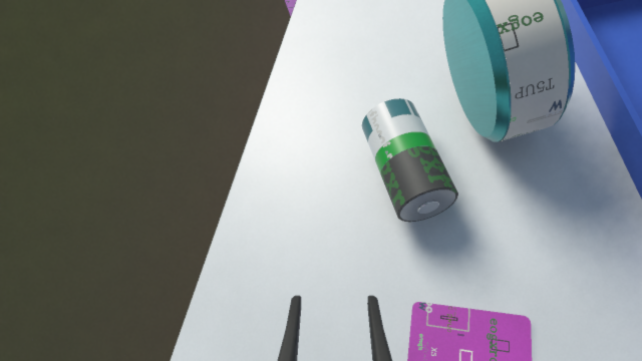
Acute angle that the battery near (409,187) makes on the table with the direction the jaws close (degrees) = 75
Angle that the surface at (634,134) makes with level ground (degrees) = 89
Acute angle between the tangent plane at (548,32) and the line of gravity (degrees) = 54
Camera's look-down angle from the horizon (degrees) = 58
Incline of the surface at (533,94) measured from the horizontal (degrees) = 68
